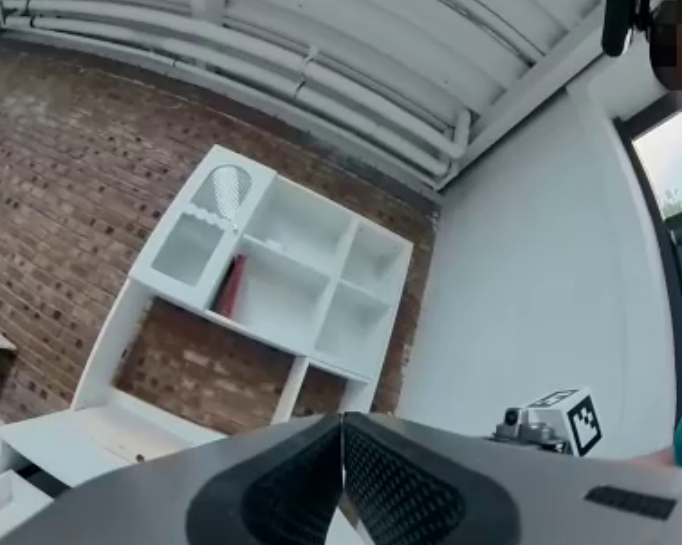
The distance between the lens and the spot at column 179, row 96 is 143 cm.
In this image, the depth of the spot at column 410, row 136 is roughly 157 cm.
The depth of the spot at column 406, row 349 is 144 cm.
